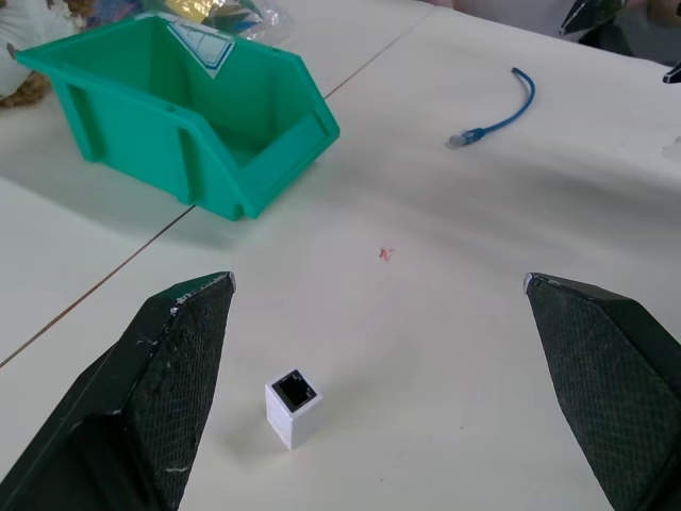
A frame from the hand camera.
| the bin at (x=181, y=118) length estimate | 207 mm |
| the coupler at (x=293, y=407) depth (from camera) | 179 mm |
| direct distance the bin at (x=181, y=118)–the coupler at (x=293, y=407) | 167 mm |
